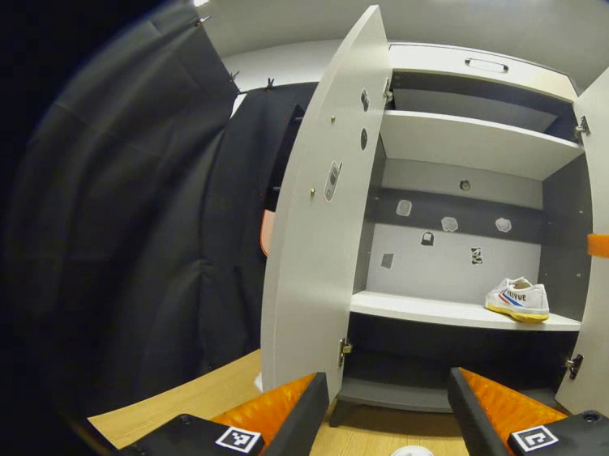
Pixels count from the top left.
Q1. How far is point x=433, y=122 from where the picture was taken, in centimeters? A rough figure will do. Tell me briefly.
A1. Point x=433, y=122 has a depth from the camera of 47 cm.

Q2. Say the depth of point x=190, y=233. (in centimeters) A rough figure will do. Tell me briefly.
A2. In this image, the depth of point x=190, y=233 is roughly 93 cm.

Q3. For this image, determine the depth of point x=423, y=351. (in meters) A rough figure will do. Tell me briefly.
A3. Looking through the camera, point x=423, y=351 is about 0.56 m away.

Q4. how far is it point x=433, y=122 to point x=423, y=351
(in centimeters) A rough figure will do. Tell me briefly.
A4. Measured in 3D, the distance from point x=433, y=122 to point x=423, y=351 is 65 cm.

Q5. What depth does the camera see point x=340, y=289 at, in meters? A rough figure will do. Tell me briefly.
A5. Point x=340, y=289 is at a depth of 0.36 m.

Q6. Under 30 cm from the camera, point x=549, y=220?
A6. no

